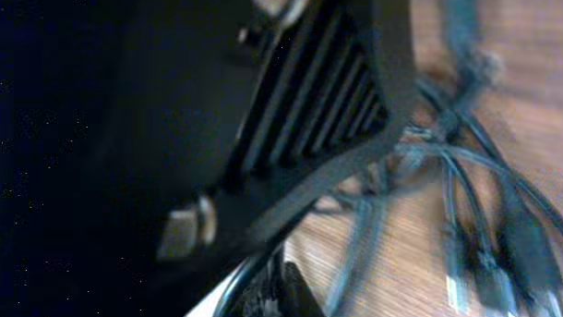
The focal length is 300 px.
- Find the distance between the spot at pixel (389, 224) and the camera.
(a) 0.225 metres (b) 0.138 metres
- b
- I want to know how far the spot at pixel (472, 138) is from the spot at pixel (389, 224).
(a) 0.073 metres (b) 0.035 metres (c) 0.050 metres
- c
- the depth at the spot at pixel (490, 176)?
(a) 0.225 metres (b) 0.115 metres
- b
